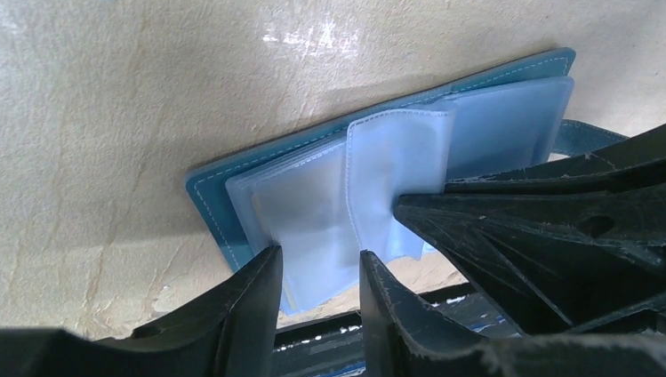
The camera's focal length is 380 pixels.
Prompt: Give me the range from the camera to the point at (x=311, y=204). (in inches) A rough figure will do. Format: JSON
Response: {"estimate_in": 6}

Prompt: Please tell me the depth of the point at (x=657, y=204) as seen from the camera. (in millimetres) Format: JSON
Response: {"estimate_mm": 100}

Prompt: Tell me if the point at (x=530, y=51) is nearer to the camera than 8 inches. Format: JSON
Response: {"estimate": true}

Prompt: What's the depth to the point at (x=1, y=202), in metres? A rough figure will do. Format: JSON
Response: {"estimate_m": 0.11}

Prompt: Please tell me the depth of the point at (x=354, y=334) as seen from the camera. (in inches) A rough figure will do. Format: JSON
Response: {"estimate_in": 10}

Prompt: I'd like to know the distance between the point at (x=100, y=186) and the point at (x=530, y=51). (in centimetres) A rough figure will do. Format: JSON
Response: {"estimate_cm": 16}

